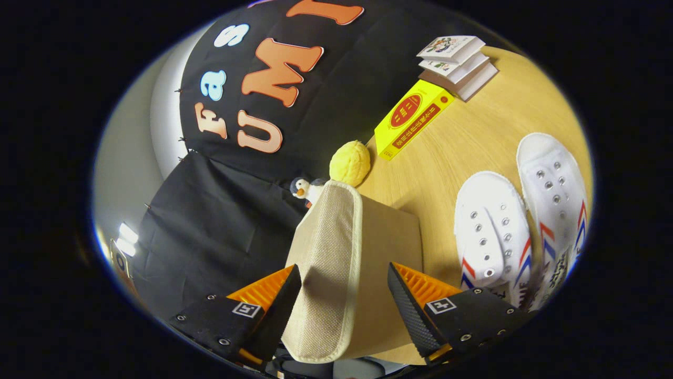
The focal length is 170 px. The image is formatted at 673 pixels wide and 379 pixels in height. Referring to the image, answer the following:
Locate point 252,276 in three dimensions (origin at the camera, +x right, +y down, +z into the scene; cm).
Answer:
(-57.7, 59.5, 88.8)

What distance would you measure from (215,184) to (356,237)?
1.298 m

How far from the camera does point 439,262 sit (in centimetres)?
18.7

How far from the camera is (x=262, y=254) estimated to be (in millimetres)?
1001

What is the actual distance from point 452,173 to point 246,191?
4.199 ft

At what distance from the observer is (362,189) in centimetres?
53.7

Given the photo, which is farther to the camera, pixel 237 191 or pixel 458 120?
pixel 237 191

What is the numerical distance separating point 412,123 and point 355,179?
0.256m

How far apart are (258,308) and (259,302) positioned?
0.013m

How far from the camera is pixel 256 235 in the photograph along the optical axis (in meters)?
1.051

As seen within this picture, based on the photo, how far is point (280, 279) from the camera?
113mm

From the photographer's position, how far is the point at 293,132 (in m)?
0.821

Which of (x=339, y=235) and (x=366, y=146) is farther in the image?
(x=366, y=146)

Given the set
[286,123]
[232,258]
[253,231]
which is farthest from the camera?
[253,231]

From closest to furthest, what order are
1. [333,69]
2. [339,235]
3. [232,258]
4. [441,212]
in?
[339,235]
[441,212]
[333,69]
[232,258]

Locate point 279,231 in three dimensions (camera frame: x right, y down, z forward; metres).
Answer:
(-0.448, 0.291, 1.161)

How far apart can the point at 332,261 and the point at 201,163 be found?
146.6cm

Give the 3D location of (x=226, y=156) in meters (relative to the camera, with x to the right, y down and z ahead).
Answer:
(-0.846, -0.331, 1.030)

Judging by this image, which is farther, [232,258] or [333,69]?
[232,258]

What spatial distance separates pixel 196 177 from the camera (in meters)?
0.961

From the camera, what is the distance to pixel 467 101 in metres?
0.230

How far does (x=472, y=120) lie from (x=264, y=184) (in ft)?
4.256

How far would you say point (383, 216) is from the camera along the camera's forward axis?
217mm
